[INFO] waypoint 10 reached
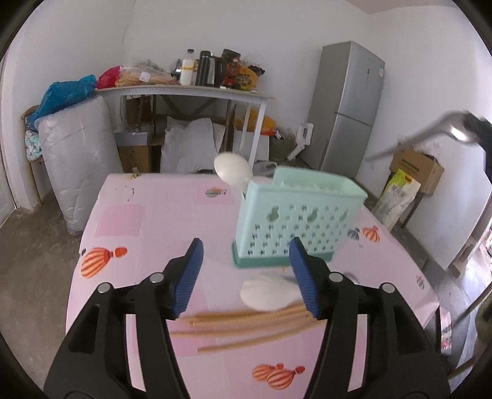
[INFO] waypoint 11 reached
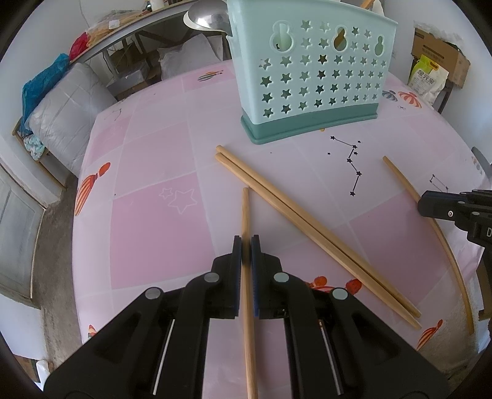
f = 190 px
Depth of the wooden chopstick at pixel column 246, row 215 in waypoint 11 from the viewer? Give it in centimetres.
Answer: Close to 14.2 cm.
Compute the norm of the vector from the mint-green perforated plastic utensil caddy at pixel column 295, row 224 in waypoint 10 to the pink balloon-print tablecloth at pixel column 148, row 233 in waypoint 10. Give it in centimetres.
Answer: Approximately 23.9 cm.
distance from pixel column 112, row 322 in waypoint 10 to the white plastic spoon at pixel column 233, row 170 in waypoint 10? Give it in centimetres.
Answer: The distance is about 21.4 cm.
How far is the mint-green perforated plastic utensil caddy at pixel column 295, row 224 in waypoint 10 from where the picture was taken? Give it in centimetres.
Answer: I'd estimate 24.5 cm.
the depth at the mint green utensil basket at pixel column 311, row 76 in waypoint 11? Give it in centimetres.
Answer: The mint green utensil basket at pixel column 311, row 76 in waypoint 11 sits about 14.0 cm away.
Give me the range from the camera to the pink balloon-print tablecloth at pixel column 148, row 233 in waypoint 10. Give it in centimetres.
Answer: The pink balloon-print tablecloth at pixel column 148, row 233 in waypoint 10 sits about 28.6 cm away.
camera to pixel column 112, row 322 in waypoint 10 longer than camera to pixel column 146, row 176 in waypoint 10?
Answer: No
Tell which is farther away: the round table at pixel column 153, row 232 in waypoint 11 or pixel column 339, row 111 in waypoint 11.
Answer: My answer is pixel column 339, row 111 in waypoint 11.
